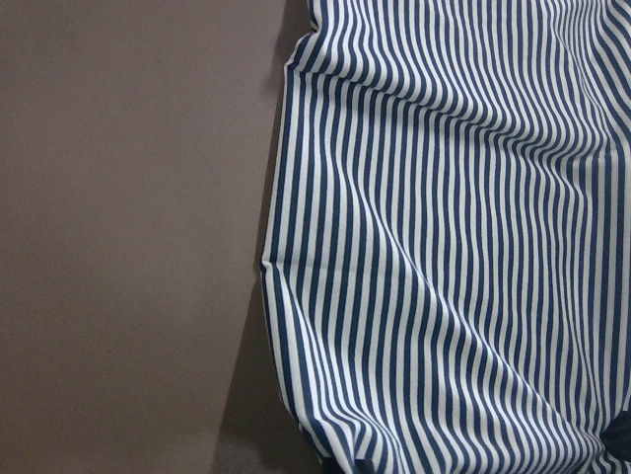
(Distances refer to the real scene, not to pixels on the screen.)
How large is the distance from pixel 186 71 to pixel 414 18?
12.9 centimetres

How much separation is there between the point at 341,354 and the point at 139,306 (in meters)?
0.087

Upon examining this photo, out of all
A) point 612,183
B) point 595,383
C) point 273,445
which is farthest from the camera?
point 612,183

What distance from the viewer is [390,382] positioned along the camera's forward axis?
0.682 feet

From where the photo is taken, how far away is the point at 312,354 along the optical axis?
19.2cm

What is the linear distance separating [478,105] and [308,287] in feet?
0.453

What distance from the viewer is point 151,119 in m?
0.191

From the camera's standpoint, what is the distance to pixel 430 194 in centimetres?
23.4

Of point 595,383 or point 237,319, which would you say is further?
point 595,383

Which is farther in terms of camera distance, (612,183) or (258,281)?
(612,183)

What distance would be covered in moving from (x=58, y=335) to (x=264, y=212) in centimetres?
9.1

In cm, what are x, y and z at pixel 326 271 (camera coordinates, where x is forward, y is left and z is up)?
(20.4, -0.5, -1.4)

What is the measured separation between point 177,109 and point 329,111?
70 millimetres

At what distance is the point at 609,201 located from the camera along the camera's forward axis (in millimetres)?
267

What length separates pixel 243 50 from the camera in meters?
0.211

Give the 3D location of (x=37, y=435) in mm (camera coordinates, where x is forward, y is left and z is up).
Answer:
(158, 96, -68)

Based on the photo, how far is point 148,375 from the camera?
0.568 ft

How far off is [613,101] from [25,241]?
32.8 centimetres

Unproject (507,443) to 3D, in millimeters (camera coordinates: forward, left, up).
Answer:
(217, -91, -97)

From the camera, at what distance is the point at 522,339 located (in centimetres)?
24.0

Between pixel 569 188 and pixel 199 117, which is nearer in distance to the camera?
pixel 199 117

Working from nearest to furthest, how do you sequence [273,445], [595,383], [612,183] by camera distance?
[273,445] < [595,383] < [612,183]

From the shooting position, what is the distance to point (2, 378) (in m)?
0.158
